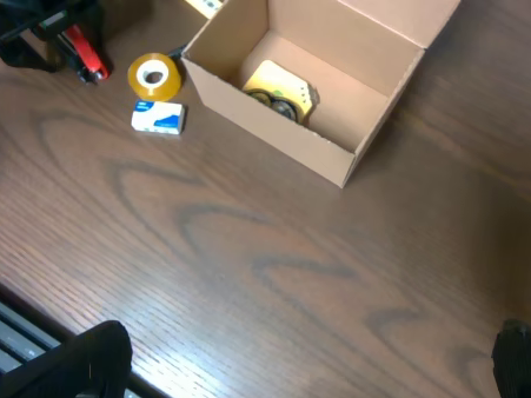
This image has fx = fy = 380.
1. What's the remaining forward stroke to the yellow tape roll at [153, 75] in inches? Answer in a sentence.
Ignoring sideways offset, the yellow tape roll at [153, 75] is ahead of the fingertips along the gripper's axis by 15.7 in.
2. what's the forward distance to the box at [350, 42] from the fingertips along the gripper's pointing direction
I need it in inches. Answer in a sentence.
The box at [350, 42] lies ahead of the gripper tips, along the gripper axis, by 15.3 in.
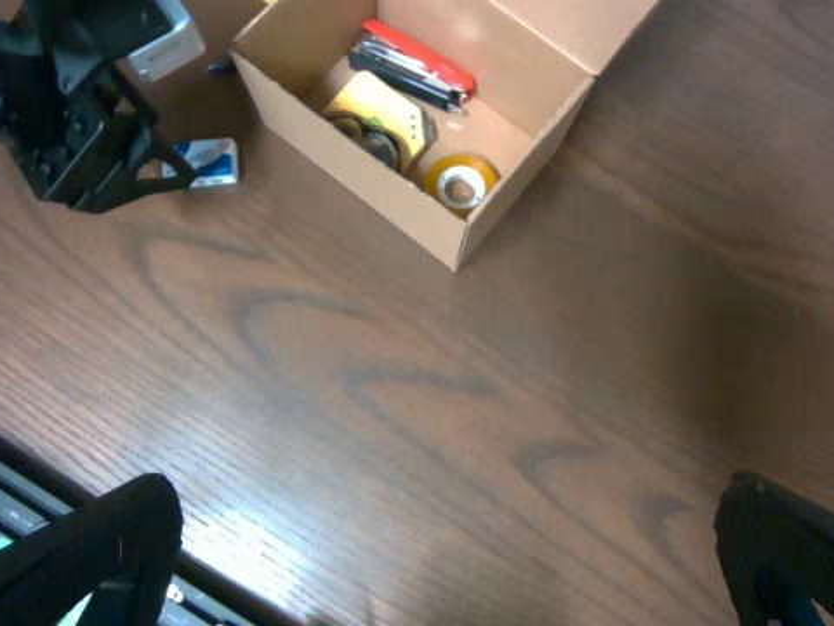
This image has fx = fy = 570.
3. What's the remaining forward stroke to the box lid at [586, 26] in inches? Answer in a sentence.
Ignoring sideways offset, the box lid at [586, 26] is ahead of the fingertips along the gripper's axis by 13.4 in.
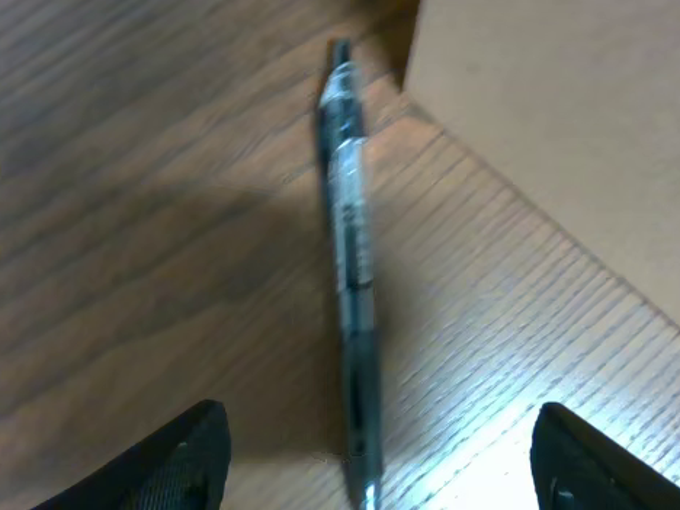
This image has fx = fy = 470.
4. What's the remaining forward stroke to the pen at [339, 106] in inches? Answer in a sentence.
Ignoring sideways offset, the pen at [339, 106] is ahead of the fingertips along the gripper's axis by 2.9 in.
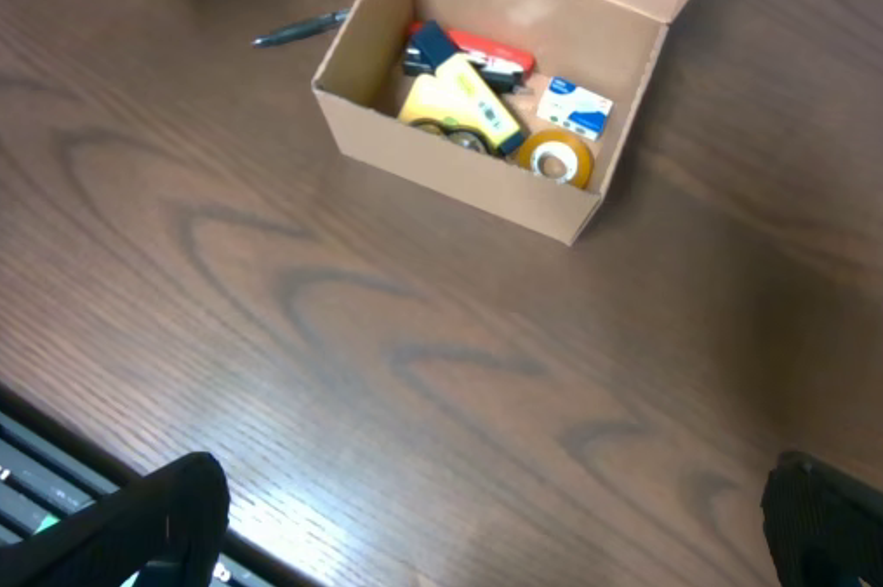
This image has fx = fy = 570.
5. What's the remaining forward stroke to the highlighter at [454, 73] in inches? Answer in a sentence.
Ignoring sideways offset, the highlighter at [454, 73] is ahead of the fingertips along the gripper's axis by 14.7 in.
